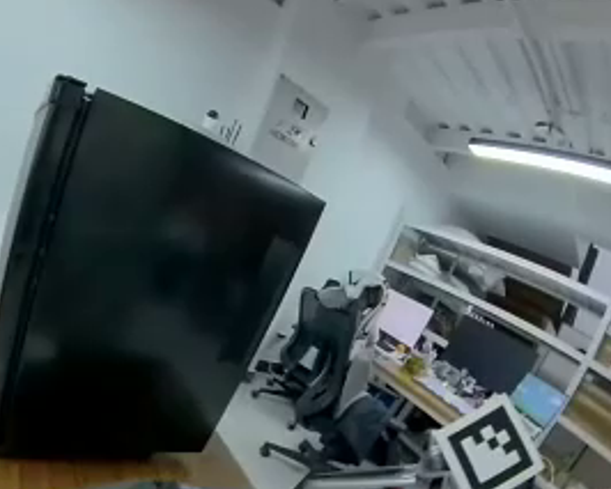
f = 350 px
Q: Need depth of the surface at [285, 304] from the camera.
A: 9.2 ft
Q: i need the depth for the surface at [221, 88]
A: 7.1 ft
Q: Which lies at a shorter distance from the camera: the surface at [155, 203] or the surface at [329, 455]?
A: The surface at [155, 203]
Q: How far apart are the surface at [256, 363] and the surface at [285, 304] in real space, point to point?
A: 1.8 ft
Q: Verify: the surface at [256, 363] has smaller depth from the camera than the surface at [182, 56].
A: No
